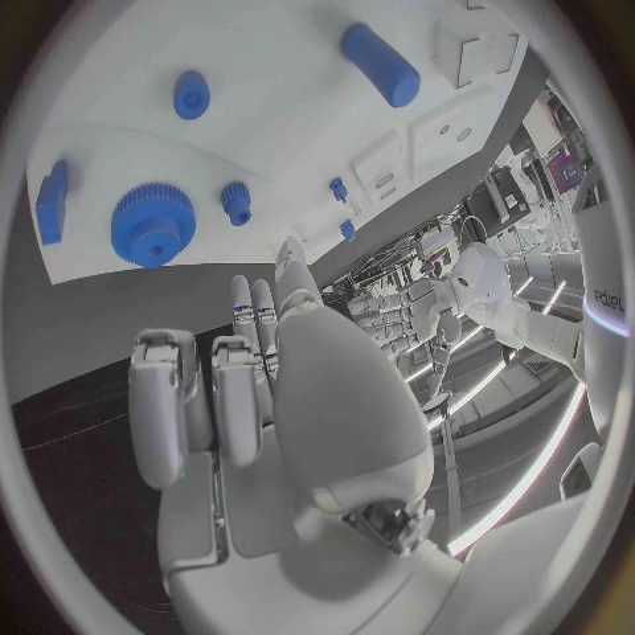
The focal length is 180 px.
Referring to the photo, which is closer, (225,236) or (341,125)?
(341,125)

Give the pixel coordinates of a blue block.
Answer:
[52, 201]

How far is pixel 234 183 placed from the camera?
0.109 m

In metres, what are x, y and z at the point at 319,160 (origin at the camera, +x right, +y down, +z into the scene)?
(0.006, -0.106, 0.129)

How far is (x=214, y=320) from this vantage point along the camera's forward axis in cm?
39.4

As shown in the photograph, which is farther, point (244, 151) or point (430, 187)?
point (430, 187)

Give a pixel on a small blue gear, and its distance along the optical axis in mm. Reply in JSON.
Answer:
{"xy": [238, 199], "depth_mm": 110}

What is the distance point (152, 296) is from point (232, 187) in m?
0.160

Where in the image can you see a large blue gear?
[150, 224]

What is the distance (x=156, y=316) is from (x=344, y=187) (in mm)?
294

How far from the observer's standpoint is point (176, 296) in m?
0.203

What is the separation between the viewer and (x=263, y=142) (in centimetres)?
8.8

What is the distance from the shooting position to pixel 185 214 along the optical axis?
0.095 metres

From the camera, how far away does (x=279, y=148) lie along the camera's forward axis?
0.099 meters

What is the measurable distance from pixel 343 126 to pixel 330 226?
15.5 cm

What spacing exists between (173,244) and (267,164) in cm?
8.0

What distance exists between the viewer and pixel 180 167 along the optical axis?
7.4cm

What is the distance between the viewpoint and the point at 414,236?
612mm

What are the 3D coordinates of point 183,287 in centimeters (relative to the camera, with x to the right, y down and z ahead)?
(-16.8, -3.1, 19.5)

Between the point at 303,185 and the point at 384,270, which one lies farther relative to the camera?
the point at 384,270
